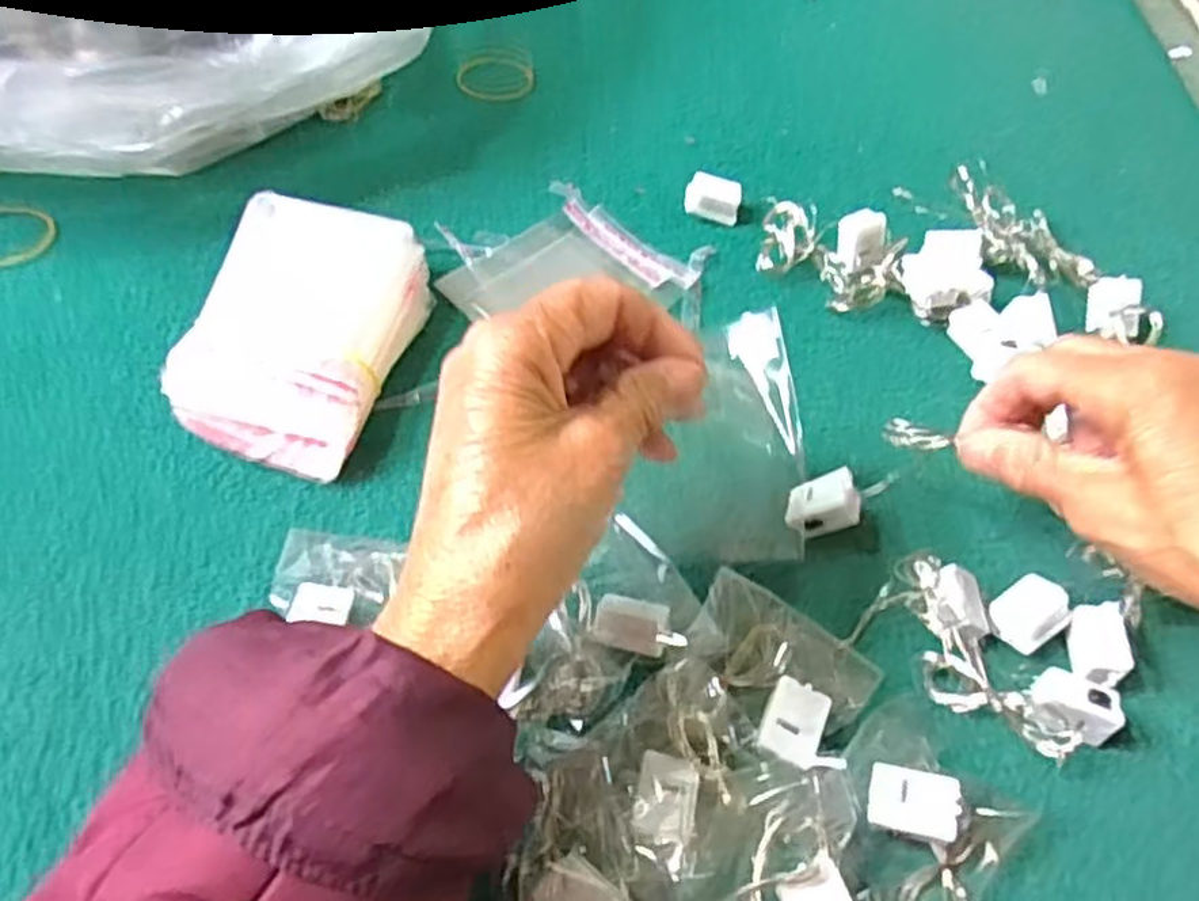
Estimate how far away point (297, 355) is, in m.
0.369
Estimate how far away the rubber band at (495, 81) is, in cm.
52.6
